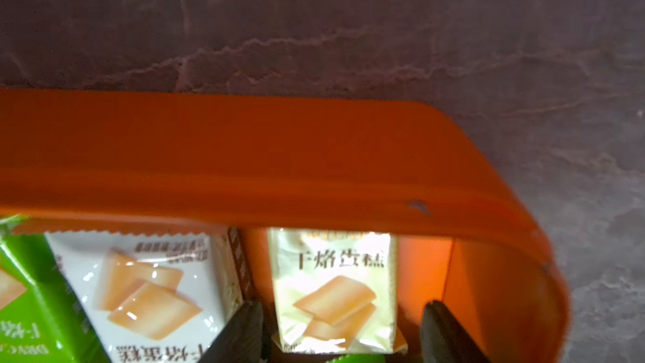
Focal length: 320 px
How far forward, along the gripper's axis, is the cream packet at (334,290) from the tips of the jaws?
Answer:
Roughly 0.014 metres.
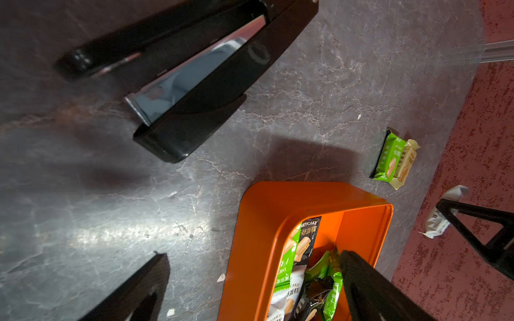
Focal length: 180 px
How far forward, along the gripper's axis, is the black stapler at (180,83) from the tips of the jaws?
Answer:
Roughly 0.041 metres.
